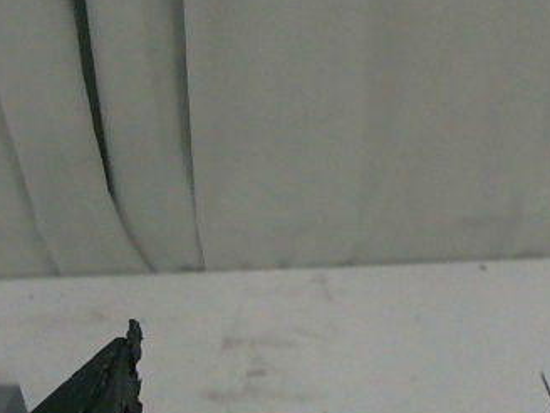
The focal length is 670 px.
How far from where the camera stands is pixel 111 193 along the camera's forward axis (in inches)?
21.63

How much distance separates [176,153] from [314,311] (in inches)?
6.54

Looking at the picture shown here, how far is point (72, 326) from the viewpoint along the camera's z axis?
0.548 metres

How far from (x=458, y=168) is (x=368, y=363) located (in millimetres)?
168

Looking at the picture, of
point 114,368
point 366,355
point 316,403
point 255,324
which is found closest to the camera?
point 114,368

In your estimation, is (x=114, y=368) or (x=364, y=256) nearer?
(x=114, y=368)

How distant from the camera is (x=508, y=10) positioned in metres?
0.451

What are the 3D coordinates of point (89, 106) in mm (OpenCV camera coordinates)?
(-134, -73, 495)

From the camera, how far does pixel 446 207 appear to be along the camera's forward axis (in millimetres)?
545

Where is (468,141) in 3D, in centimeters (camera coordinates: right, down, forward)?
(15.1, -5.0, 50.8)

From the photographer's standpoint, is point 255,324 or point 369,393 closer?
point 369,393

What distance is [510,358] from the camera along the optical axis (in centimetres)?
48.0

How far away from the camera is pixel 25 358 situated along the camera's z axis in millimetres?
521

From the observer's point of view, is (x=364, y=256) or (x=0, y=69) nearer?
(x=0, y=69)

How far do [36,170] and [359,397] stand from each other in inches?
11.67

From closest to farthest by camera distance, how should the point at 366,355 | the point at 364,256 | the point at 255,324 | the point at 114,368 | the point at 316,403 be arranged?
the point at 114,368, the point at 316,403, the point at 366,355, the point at 255,324, the point at 364,256

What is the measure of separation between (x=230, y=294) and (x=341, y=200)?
0.123 meters

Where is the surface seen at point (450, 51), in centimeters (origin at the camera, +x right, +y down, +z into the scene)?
(12.6, -11.1, 46.8)

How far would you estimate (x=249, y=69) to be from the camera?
475mm

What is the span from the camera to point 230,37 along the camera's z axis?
0.461m

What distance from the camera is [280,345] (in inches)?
20.10

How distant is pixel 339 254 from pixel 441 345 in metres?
0.123

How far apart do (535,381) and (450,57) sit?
0.780 feet
